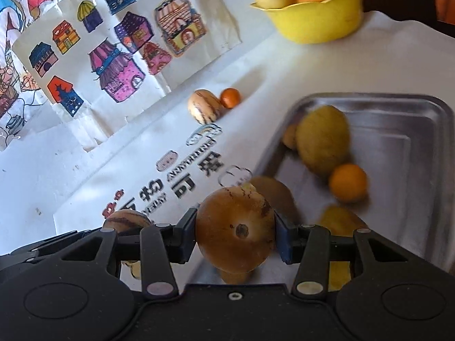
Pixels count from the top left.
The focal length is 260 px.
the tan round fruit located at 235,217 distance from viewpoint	11.8 cm
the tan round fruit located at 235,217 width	3.9 cm
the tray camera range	22.5 cm
